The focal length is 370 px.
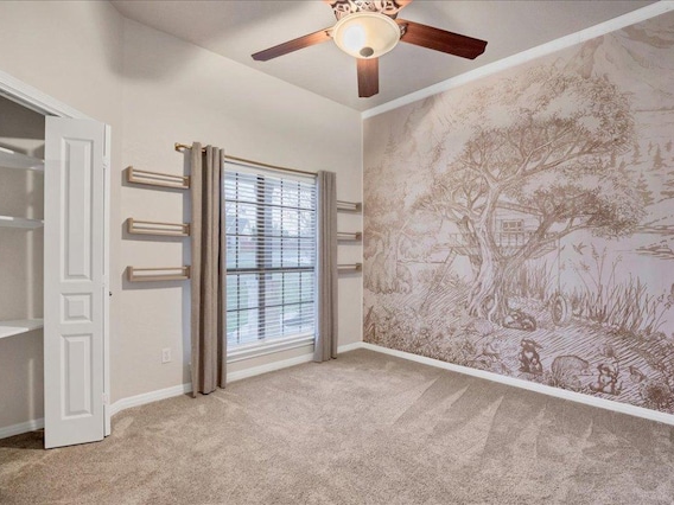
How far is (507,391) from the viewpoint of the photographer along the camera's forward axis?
3221 millimetres

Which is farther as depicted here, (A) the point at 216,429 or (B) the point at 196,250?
(B) the point at 196,250

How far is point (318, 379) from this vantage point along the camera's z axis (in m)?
3.54

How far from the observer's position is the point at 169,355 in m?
3.13

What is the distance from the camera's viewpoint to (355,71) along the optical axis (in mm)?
3668

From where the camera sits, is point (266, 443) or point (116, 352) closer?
point (266, 443)

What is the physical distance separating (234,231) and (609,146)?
3.23m

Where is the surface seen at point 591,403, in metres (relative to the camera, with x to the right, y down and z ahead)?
(2.01, 1.20, 2.91)

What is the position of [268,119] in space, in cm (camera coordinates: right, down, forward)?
(-69, -135, 380)

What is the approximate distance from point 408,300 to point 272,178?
2.01 meters

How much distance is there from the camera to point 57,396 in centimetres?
233

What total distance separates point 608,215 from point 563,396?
4.98ft

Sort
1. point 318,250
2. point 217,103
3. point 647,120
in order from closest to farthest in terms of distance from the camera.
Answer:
point 647,120
point 217,103
point 318,250

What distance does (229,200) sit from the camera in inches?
139

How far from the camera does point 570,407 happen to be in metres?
2.88

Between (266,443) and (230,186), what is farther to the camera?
(230,186)

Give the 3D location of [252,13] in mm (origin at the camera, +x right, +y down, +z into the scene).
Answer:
(-629, -1777, 2804)

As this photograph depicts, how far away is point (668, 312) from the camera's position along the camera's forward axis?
2596 mm

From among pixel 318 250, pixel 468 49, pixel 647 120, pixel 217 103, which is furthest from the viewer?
pixel 318 250

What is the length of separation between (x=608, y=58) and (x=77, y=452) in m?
4.57

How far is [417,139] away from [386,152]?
0.44 meters

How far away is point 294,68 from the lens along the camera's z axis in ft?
11.9

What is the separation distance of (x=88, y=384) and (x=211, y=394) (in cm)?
100
